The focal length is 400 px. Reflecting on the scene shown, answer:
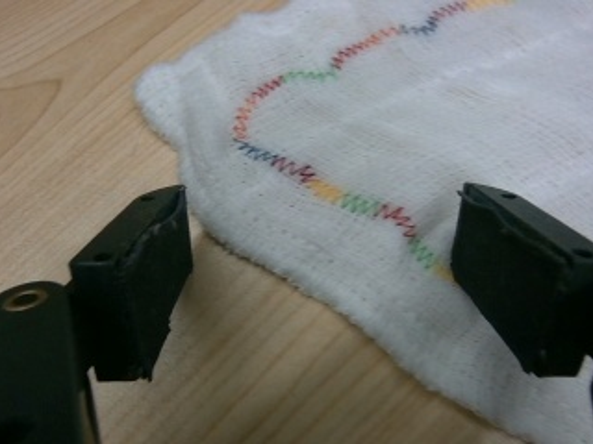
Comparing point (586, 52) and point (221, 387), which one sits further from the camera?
point (586, 52)

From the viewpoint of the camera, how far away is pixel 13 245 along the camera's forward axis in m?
0.107

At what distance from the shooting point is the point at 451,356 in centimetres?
9.8

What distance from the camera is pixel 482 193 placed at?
0.285ft

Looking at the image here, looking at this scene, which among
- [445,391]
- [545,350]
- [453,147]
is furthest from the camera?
[453,147]

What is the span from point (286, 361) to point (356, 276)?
2.8 cm

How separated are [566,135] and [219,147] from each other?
102 mm

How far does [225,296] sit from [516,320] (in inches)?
2.58

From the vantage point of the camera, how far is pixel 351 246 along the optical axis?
10.7 cm

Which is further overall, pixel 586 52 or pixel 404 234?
pixel 586 52

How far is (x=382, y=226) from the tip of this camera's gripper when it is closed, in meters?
0.019

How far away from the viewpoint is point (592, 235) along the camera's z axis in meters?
0.103

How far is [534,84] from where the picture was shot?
124mm

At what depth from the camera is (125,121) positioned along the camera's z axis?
11.9 cm

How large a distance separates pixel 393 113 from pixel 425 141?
1.3 cm

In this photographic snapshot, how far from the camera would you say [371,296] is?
10.3 cm

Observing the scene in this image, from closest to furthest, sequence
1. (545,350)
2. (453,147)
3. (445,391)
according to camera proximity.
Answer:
1. (545,350)
2. (445,391)
3. (453,147)

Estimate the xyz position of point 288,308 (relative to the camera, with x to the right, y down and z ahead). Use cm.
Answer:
(-0.2, 2.2, 10.2)

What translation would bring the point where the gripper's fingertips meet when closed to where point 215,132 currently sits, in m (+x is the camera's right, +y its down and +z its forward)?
(-0.028, -0.021, 0.009)

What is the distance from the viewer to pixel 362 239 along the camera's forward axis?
10.7 centimetres

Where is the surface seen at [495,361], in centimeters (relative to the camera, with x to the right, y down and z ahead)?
(4.8, 3.4, 9.7)

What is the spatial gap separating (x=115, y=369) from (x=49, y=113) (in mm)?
90

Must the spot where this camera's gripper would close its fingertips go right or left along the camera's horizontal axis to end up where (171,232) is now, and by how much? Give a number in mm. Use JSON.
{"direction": "left", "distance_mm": 30}

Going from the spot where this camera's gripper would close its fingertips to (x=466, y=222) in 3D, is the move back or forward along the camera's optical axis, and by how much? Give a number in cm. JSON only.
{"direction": "back", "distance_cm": 1.8}

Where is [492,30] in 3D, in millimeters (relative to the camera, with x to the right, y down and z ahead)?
(64, -63, 131)

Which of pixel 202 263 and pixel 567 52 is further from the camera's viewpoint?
pixel 567 52

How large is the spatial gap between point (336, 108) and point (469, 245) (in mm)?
57
